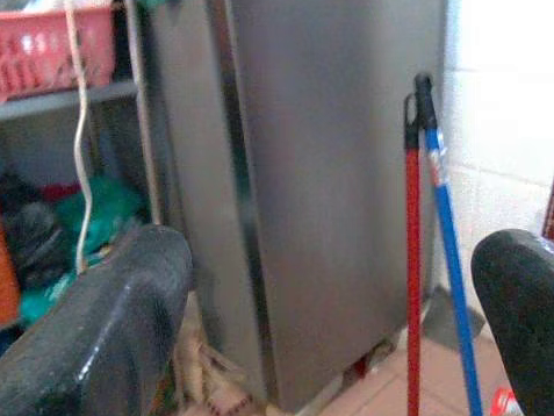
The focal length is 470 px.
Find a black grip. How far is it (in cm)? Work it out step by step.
Position in the image: (423, 83)
Edge pixels: (420, 73), (428, 129)
Size in pixels = √((428 − 420)² + (129 − 73)²) = 57 px
True size ≈ 7.5 cm
Distance = focal length × true size / size in pixels = 470 × 7.5 / 57 = 61.8 cm
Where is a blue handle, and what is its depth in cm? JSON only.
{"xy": [436, 150], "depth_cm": 64.7}
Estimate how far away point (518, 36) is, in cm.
105.1
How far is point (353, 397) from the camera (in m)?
1.21
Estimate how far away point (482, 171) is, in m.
1.22
